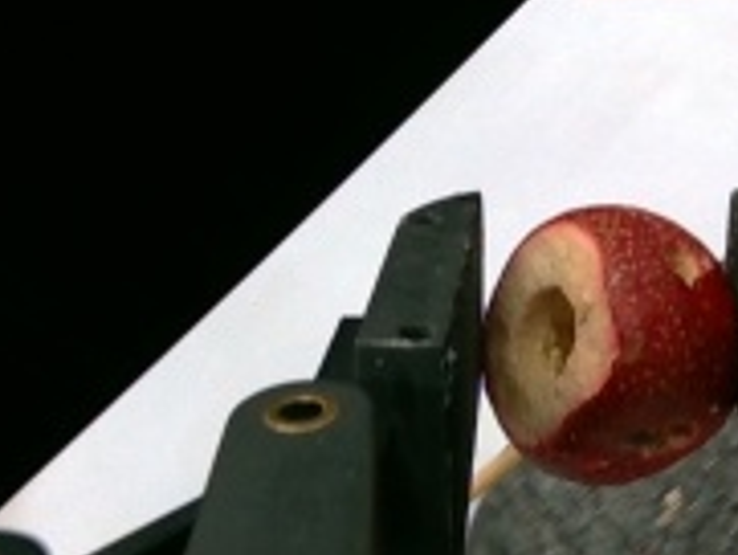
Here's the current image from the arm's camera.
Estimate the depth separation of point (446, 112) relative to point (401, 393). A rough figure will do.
47 centimetres.
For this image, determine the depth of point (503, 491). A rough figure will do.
27 centimetres.
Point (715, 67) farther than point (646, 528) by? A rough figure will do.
15 centimetres.
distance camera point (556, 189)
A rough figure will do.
41 centimetres.
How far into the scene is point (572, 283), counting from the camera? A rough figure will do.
9 centimetres.
